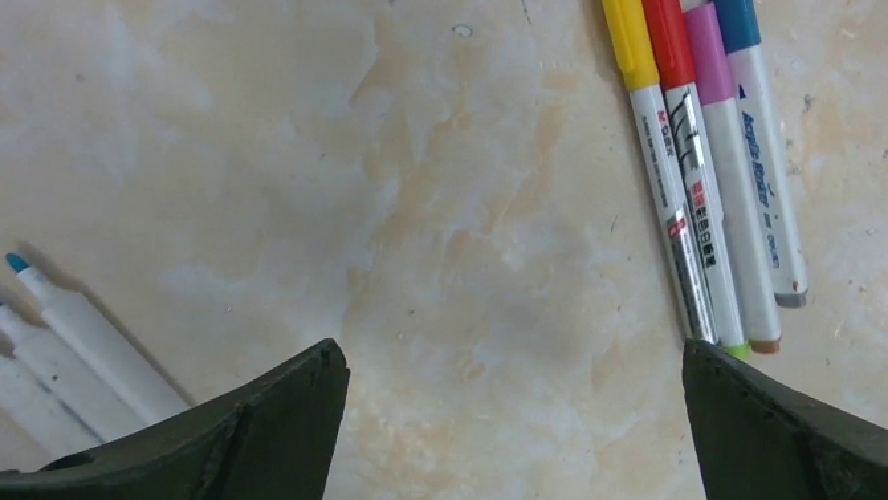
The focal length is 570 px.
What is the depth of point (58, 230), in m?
0.18
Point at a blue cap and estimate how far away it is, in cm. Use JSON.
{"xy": [745, 41], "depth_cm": 18.2}
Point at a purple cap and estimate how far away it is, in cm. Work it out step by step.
Pixel: (709, 59)
Edges: (696, 8), (719, 101)
Span in the image = √((719 - 696)² + (101 - 8)²) = 96 px
Real span ≈ 3.0 cm
Depth = focal length · real span / span in the image = 570 · 3.0 / 96 = 17.8 cm
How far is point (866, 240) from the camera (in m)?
0.21
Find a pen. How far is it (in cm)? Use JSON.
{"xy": [675, 224], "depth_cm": 19.2}
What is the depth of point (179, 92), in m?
0.17
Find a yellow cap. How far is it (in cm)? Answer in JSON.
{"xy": [635, 49], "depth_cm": 17.8}
